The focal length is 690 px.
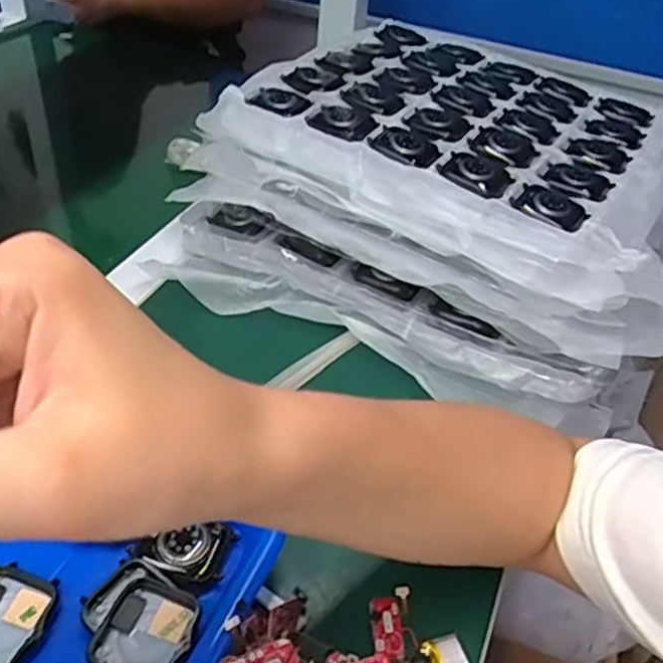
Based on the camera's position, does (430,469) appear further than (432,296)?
No

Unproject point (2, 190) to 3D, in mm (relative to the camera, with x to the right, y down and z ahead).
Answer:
(-834, -359, 1770)

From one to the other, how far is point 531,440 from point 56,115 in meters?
0.843

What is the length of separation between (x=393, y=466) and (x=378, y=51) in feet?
1.451

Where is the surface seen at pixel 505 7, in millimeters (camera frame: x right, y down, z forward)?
(281, -521, 1089)

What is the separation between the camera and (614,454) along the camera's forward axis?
1.021 ft

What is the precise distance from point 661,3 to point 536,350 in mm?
625

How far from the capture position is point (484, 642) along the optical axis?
336mm

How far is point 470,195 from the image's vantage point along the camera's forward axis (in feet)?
1.414

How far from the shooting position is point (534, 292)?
41.6 centimetres

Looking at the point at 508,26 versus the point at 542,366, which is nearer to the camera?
the point at 542,366

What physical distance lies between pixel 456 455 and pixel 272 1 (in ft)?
3.334

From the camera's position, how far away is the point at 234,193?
498mm

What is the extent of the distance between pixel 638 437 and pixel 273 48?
0.890 metres

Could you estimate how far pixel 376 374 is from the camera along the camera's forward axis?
45.5 centimetres

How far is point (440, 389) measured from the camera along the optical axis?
1.521 ft

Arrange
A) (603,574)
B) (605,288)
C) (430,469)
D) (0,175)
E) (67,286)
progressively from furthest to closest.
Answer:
(0,175)
(605,288)
(603,574)
(430,469)
(67,286)

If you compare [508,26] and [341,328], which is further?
[508,26]

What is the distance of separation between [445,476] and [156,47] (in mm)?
1092

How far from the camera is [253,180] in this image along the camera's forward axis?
48.8 cm

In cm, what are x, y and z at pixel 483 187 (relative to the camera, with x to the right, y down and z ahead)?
(9.7, -9.2, 43.5)

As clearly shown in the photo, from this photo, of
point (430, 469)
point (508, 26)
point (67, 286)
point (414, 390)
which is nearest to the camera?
point (67, 286)

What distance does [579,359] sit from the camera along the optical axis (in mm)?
417
